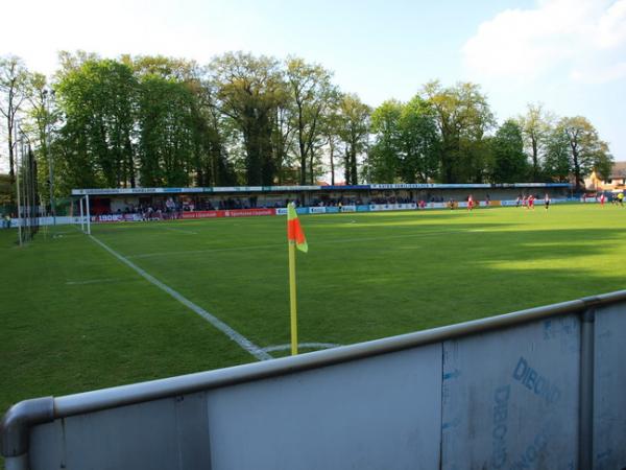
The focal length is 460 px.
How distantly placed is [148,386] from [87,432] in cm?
26

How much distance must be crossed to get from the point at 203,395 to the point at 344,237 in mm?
19574

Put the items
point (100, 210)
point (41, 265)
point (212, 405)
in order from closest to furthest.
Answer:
point (212, 405)
point (41, 265)
point (100, 210)

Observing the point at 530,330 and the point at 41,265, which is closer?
the point at 530,330

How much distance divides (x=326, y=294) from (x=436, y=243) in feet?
31.1

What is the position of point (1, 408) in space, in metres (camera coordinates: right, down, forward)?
(-2.87, 1.60, 4.25)

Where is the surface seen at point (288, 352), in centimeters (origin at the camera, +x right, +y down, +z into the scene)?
(-30, 143, 563)

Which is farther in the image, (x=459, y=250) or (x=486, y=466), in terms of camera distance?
(x=459, y=250)

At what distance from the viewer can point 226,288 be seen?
9.82m

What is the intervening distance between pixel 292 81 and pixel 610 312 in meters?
71.6

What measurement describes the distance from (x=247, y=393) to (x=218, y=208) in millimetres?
59855

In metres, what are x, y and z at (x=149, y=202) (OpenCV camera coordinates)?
(-19.77, -3.98, 55.97)

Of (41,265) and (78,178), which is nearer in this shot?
(41,265)

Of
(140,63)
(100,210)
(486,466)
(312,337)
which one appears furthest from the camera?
(140,63)

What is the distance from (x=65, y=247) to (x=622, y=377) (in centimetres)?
2214

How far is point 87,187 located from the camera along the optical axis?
5328 cm

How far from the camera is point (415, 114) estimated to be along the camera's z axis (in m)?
79.8

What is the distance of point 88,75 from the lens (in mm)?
53500

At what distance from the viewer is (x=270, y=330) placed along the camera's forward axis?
6586 mm

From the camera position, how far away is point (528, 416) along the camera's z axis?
2893 millimetres

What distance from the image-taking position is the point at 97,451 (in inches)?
68.2

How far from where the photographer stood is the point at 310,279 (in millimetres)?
10562

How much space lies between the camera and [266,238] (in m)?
21.7
